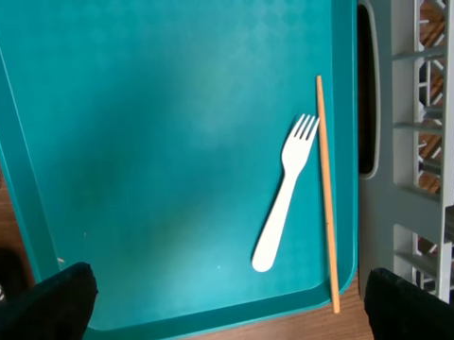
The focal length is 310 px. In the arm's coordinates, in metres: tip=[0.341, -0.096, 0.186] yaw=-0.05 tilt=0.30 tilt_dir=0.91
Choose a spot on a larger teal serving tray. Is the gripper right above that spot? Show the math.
Larger teal serving tray: at (148, 94)
Where the gripper would land: (194, 163)
Offset right in the image ≈ -0.038 m
Offset up in the image ≈ 0.061 m
Image right, in the arm's axes = (cos(yaw), sin(yaw)) = (cos(-0.05), sin(-0.05)) = (0.999, -0.050)
Image up, in the arm's axes = (-sin(yaw), cos(yaw)) = (0.050, 0.999)
Move = offset right × image right + offset up × image up = -0.038 × (0.999, -0.050) + 0.061 × (0.050, 0.999) = (-0.035, 0.063) m
Goal = tip + move = (0.341, -0.096) + (-0.035, 0.063) = (0.306, -0.033) m
Distance to move = √((-0.035)² + 0.063²) = 0.072 m
Lined up (within 0.02 m)? 0.072 ≥ 0.02, so no
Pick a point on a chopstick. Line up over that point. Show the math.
Chopstick: at (323, 151)
Where the gripper would land: (194, 163)
Offset right in the image ≈ 0.120 m
Offset up in the image ≈ 0.011 m
Image right, in the arm's axes = (cos(yaw), sin(yaw)) = (cos(-0.05), sin(-0.05)) = (0.999, -0.050)
Image up, in the arm's axes = (-sin(yaw), cos(yaw)) = (0.050, 0.999)
Move = offset right × image right + offset up × image up = 0.120 × (0.999, -0.050) + 0.011 × (0.050, 0.999) = (0.120, 0.005) m
Goal = tip + move = (0.341, -0.096) + (0.120, 0.005) = (0.461, -0.091) m
Distance to move = √(0.120² + 0.005²) = 0.120 m
Already lined up (within 0.02 m)? 0.120 ≥ 0.02, so no
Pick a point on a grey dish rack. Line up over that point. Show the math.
Grey dish rack: at (445, 204)
Where the gripper would land: (194, 163)
Offset right in the image ≈ 0.168 m
Offset up in the image ≈ -0.014 m
Image right, in the arm's axes = (cos(yaw), sin(yaw)) = (cos(-0.05), sin(-0.05)) = (0.999, -0.050)
Image up, in the arm's axes = (-sin(yaw), cos(yaw)) = (0.050, 0.999)
Move = offset right × image right + offset up × image up = 0.168 × (0.999, -0.050) + (-0.014) × (0.050, 0.999) = (0.167, -0.022) m
Goal = tip + move = (0.341, -0.096) + (0.167, -0.022) = (0.508, -0.118) m
Distance to move = √(0.167² + (-0.022)²) = 0.168 m
Already lined up (within 0.02 m)? 0.168 ≥ 0.02, so no
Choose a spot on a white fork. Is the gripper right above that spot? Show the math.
White fork: at (299, 142)
Where the gripper would land: (194, 163)
Offset right in the image ≈ 0.095 m
Offset up in the image ≈ 0.020 m
Image right, in the arm's axes = (cos(yaw), sin(yaw)) = (cos(-0.05), sin(-0.05)) = (0.999, -0.050)
Image up, in the arm's axes = (-sin(yaw), cos(yaw)) = (0.050, 0.999)
Move = offset right × image right + offset up × image up = 0.095 × (0.999, -0.050) + 0.020 × (0.050, 0.999) = (0.096, 0.015) m
Goal = tip + move = (0.341, -0.096) + (0.096, 0.015) = (0.437, -0.081) m
Distance to move = √(0.096² + 0.015²) = 0.097 m
Lined up (within 0.02 m)? 0.097 ≥ 0.02, so no
